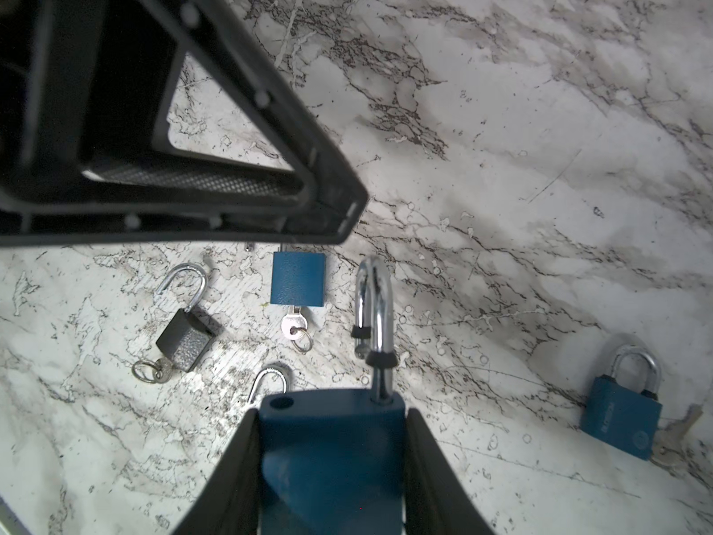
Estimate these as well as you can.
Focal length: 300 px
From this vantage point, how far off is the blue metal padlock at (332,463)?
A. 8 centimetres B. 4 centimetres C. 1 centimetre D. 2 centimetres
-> A.
